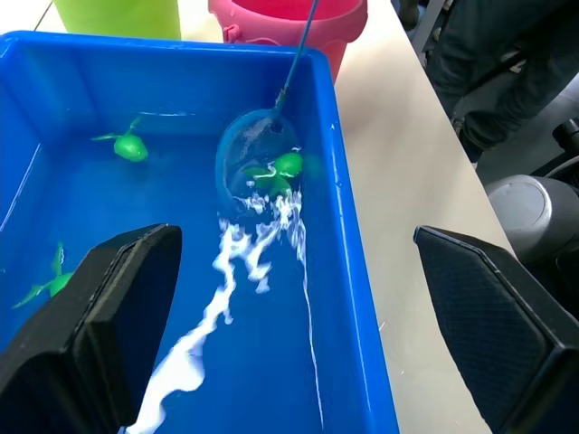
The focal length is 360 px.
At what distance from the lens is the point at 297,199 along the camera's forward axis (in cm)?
20.6

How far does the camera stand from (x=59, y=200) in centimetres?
20.2

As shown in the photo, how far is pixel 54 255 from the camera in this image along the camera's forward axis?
0.593 ft

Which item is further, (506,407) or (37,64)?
(37,64)

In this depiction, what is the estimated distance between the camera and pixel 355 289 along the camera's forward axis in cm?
12.8

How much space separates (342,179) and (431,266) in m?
0.075

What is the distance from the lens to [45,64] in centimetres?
19.1

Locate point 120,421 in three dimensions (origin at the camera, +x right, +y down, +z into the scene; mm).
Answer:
(-30, 36, 62)

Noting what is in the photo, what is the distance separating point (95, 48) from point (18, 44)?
38 mm

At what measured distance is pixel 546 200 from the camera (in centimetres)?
28.4

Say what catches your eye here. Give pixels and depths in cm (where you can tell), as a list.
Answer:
- thin-handled round net [257, 158]
- tiny green toy fish [283, 167]: 20.4 cm

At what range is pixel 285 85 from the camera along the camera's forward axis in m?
0.202

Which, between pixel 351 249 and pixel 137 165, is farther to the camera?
pixel 137 165

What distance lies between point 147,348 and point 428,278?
0.225ft

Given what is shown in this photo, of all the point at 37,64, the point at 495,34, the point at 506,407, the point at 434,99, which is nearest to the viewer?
the point at 506,407

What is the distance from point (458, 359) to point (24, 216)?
21.1 centimetres

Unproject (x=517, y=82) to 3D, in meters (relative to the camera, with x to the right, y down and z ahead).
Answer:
(0.603, -0.363, 0.914)

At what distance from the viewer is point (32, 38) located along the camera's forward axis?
0.599 feet
